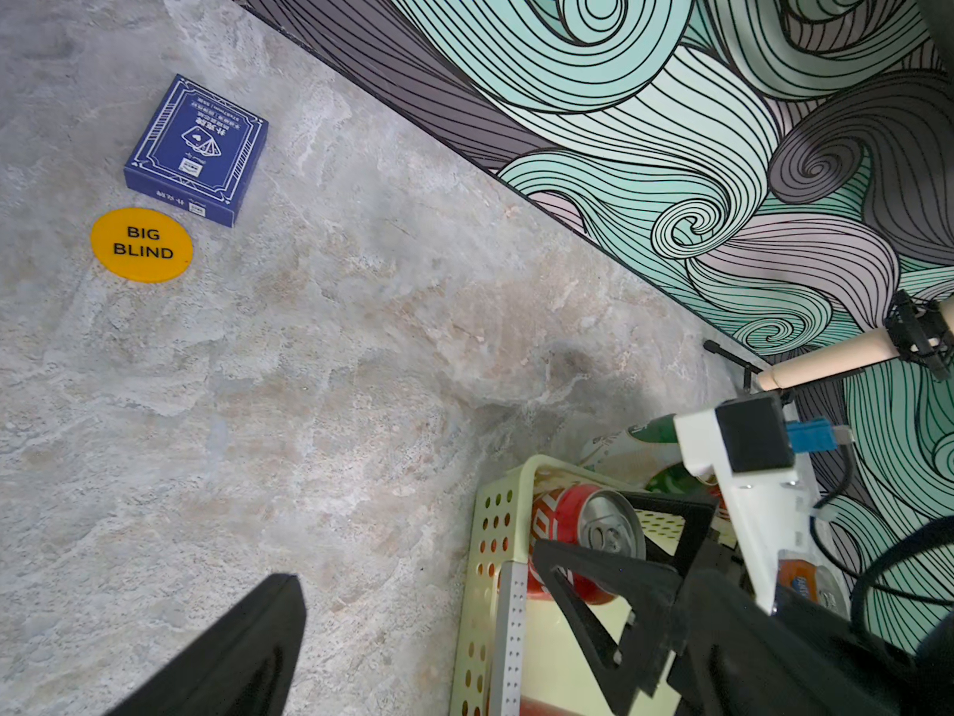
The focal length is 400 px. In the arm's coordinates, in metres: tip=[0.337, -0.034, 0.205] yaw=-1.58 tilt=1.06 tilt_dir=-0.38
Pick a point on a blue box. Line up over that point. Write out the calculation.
Blue box: pixel (197, 153)
Going straight down, the gripper lands at: (315, 592)
Offset right in the image: about -0.129 m
Offset up in the image: about 0.246 m
Image right, in the arm's axes = (cos(yaw), sin(yaw)) = (cos(-1.58), sin(-1.58)) = (-0.009, -1.000)
Image up, in the arm's axes = (-sin(yaw), cos(yaw)) = (1.000, -0.009)
Move = offset right * image right + offset up * image up = -0.129 * (-0.009, -1.000) + 0.246 * (1.000, -0.009) = (0.247, 0.127) m
Goal = tip + move = (0.337, -0.034) + (0.247, 0.127) = (0.584, 0.093) m
Length of the move = sqrt(0.247^2 + 0.127^2) = 0.278 m
Lined up to begin with (within 0.02 m)? 0.278 >= 0.02, so no
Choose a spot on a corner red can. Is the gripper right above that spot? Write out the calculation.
Corner red can: pixel (586, 515)
Going straight down, the gripper lands at: (315, 592)
Offset right in the image: about 0.120 m
Offset up in the image: about 0.035 m
Image right, in the arm's axes = (cos(yaw), sin(yaw)) = (cos(-1.58), sin(-1.58)) = (-0.009, -1.000)
Image up, in the arm's axes = (-sin(yaw), cos(yaw)) = (1.000, -0.009)
Move = offset right * image right + offset up * image up = 0.120 * (-0.009, -1.000) + 0.035 * (1.000, -0.009) = (0.034, -0.120) m
Goal = tip + move = (0.337, -0.034) + (0.034, -0.120) = (0.371, -0.154) m
Length of the move = sqrt(0.034^2 + (-0.120)^2) = 0.125 m
Lined up (within 0.02 m)? 0.125 >= 0.02, so no
